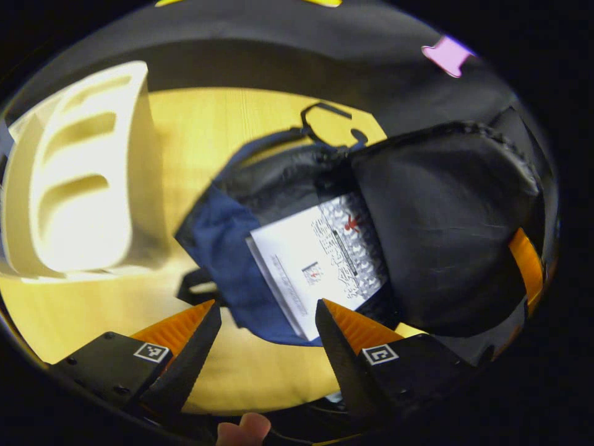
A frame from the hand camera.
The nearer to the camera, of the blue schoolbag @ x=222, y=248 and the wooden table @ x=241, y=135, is the blue schoolbag.
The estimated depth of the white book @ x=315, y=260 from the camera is 8.8 in.
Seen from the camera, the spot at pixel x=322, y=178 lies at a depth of 10.1 in.
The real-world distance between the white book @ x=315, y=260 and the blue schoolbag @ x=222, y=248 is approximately 4.2 in.
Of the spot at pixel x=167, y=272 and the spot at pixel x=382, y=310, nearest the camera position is the spot at pixel x=167, y=272.
